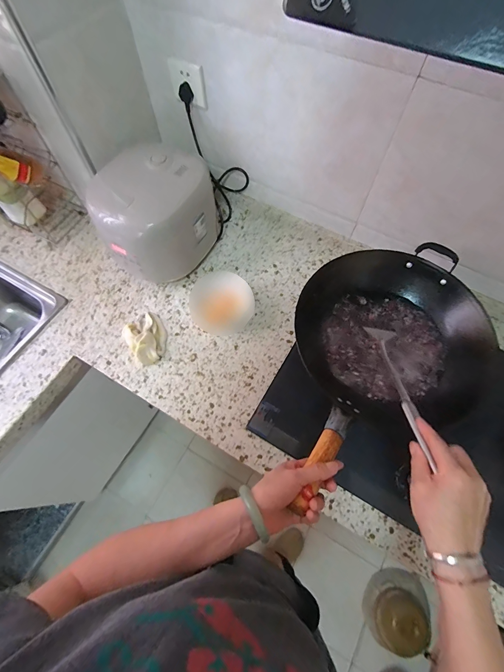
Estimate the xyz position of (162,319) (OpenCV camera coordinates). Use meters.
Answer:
(-0.214, -0.040, 0.732)

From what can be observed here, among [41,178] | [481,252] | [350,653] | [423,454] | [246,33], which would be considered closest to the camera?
[423,454]

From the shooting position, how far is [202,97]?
67.6cm

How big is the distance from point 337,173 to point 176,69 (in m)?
0.410

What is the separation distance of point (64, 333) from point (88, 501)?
82.2 centimetres

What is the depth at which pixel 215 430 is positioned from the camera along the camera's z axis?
0.626 metres

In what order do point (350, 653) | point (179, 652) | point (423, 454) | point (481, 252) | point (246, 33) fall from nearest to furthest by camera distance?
point (179, 652), point (423, 454), point (246, 33), point (481, 252), point (350, 653)

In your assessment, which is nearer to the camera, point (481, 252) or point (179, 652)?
point (179, 652)

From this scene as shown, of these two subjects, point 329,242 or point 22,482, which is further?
point 22,482

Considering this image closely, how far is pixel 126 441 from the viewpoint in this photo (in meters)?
1.273

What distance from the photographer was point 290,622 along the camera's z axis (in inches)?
12.92

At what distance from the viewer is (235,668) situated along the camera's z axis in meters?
0.228

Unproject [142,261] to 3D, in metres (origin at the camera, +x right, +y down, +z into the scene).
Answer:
(-0.250, -0.169, 0.697)

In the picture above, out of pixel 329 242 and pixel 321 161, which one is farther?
pixel 329 242

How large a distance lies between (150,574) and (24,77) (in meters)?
0.830

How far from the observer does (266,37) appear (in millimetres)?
530

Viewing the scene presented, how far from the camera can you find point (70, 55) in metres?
0.582

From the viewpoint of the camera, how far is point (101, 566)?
0.332 meters

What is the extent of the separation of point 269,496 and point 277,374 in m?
0.325

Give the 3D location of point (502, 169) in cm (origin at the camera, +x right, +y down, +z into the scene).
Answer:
(41.8, -27.8, 51.2)

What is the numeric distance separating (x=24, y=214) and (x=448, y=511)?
1027 millimetres

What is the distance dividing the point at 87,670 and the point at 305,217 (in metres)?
0.844

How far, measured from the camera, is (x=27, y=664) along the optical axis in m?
0.199
